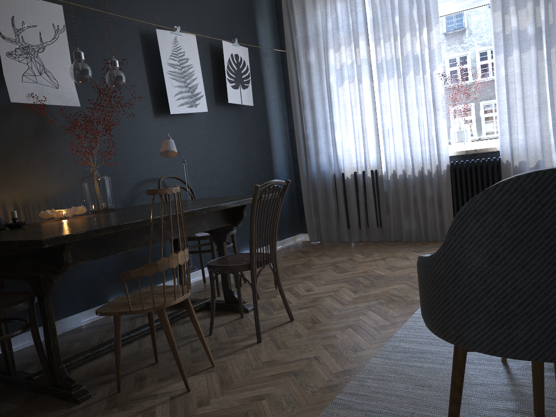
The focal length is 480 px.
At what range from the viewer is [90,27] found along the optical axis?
11.0ft

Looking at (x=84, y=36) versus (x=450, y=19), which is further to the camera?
(x=450, y=19)

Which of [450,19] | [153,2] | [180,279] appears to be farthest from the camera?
[450,19]

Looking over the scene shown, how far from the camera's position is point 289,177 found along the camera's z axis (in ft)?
18.1

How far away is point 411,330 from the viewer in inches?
94.1

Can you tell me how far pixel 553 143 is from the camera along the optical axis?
4.02m

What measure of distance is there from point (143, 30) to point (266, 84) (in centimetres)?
172

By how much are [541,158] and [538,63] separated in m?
0.79

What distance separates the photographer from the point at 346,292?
3.22 m

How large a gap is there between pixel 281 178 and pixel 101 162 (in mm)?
2369

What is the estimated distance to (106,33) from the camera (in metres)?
3.48

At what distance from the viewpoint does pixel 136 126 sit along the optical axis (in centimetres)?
366

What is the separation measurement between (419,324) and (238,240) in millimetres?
2509

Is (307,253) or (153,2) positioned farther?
(307,253)

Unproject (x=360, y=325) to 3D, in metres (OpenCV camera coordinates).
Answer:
(0.44, 0.58, 2.55)

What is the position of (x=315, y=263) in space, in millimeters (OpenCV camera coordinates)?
(329, 420, 4264)

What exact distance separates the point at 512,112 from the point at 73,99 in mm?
3467

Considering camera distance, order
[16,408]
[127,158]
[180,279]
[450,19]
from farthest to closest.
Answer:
[450,19] > [127,158] > [180,279] > [16,408]

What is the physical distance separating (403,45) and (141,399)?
152 inches

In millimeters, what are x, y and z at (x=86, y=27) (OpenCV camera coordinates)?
(-1328, -1302, 3330)

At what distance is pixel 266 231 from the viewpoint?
2560 millimetres

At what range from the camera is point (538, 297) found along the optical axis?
110cm

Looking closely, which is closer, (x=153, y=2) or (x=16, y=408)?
(x=16, y=408)
